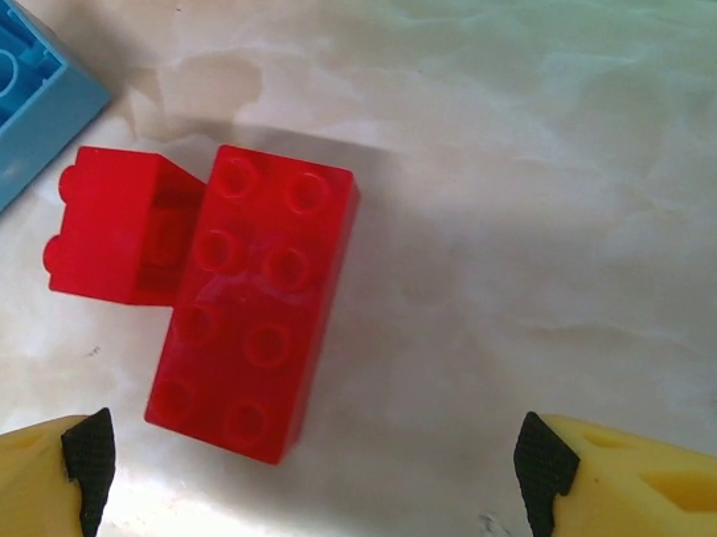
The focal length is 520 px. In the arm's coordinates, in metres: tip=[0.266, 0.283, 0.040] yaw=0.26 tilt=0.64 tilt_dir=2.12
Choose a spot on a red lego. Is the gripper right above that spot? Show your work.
Red lego: at (246, 331)
Going straight down, the gripper lands at: (339, 414)
Offset right in the picture: about -0.015 m
Offset up in the picture: about 0.020 m
Picture right, in the arm's axes = (cos(yaw), sin(yaw)) = (cos(0.26), sin(0.26)) = (0.966, 0.257)
Picture up, in the arm's axes = (-sin(yaw), cos(yaw)) = (-0.257, 0.966)
Move = offset right * picture right + offset up * picture up = -0.015 * (0.966, 0.257) + 0.020 * (-0.257, 0.966) = (-0.020, 0.015) m
Target = tip + move = (0.266, 0.283) + (-0.020, 0.015) = (0.246, 0.298) m
Distance to move = sqrt((-0.020)^2 + 0.015^2) = 0.025 m
Lined up (within 0.02 m)? 0.025 >= 0.02, so no
